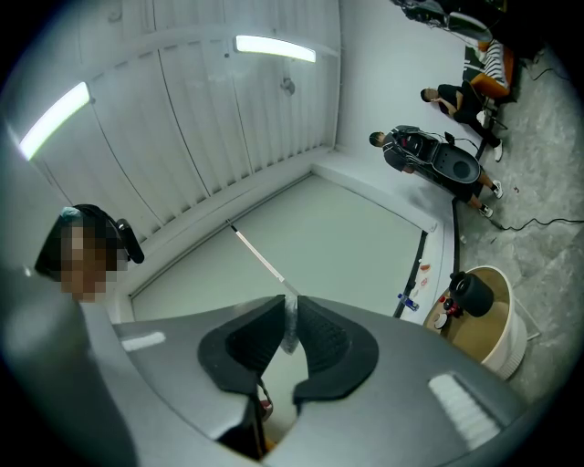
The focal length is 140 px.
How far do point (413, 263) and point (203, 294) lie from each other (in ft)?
7.514

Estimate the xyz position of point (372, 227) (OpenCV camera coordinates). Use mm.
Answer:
(1024, -22, 1598)

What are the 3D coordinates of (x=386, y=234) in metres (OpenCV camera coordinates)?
(1.170, 0.069, 1.509)

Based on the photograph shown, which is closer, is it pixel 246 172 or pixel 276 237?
pixel 276 237

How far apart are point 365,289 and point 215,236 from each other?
180.5cm

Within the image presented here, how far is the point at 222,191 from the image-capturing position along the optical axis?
178.8 cm

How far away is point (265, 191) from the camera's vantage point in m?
2.029

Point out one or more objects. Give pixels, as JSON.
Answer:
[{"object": "tea bag", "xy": [290, 329]}]

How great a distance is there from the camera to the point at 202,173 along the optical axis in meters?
1.475

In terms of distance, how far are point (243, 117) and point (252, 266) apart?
1.822m

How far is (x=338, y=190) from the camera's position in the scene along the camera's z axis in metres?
2.144

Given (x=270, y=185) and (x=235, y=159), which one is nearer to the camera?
(x=235, y=159)

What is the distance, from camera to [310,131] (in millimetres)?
2340

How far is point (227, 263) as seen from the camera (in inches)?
55.12

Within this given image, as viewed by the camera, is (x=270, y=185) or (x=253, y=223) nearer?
(x=253, y=223)

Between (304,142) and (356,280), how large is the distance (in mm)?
2507

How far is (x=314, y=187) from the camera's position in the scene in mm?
2213

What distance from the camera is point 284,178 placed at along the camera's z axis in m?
2.152
